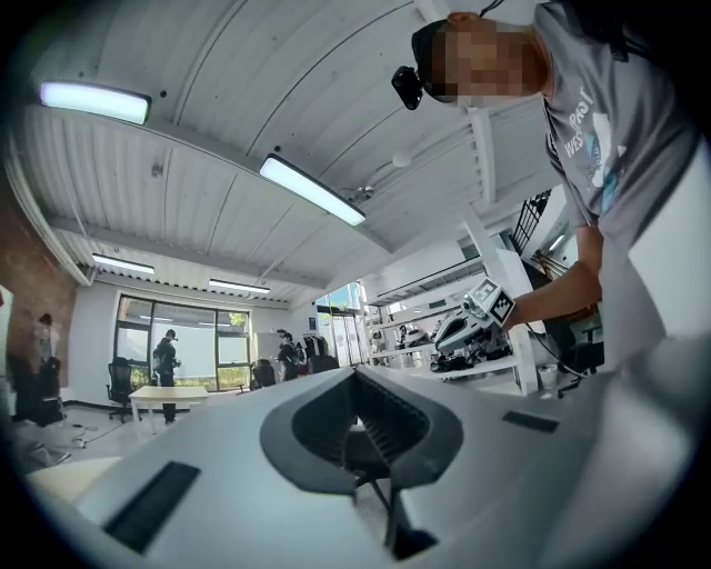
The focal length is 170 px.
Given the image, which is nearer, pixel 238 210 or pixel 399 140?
pixel 399 140

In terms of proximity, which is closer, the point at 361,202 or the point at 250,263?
the point at 361,202

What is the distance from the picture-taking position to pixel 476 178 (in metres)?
2.03

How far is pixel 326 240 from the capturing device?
10.440 feet

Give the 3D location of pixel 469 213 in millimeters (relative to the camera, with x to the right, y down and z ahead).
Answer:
(2020, -1290, 2596)

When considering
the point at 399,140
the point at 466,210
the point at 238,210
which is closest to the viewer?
the point at 399,140

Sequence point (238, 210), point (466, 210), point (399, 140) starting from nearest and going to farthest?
point (399, 140)
point (238, 210)
point (466, 210)

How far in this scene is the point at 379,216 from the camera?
273.4 cm

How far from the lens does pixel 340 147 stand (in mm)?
1528

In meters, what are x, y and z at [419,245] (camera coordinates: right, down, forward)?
(1.268, -0.824, 3.310)

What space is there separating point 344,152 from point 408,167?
2.761 ft

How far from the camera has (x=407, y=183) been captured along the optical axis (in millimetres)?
2129

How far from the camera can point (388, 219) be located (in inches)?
112.09

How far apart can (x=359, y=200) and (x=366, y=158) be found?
2.156 ft

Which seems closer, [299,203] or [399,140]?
[399,140]

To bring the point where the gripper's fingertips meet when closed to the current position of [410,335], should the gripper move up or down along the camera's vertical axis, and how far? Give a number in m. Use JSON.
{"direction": "down", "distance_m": 0.795}

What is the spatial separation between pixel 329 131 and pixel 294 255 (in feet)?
8.30

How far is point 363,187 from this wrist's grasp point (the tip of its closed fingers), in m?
2.43

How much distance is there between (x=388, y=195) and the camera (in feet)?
7.54

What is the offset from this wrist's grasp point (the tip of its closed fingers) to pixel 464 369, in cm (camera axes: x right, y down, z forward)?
(144.8, 110.4, 181.4)

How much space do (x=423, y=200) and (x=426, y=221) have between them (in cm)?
60.5

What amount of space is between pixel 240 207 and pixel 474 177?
350.4 centimetres

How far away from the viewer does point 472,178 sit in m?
2.04

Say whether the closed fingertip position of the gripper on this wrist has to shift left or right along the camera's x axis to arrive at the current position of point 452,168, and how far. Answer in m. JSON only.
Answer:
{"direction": "right", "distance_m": 1.311}

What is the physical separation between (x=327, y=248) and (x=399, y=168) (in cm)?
208.7

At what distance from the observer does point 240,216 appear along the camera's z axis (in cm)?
212.8

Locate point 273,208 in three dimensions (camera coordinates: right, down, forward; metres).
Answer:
(-1.225, -1.114, 2.173)
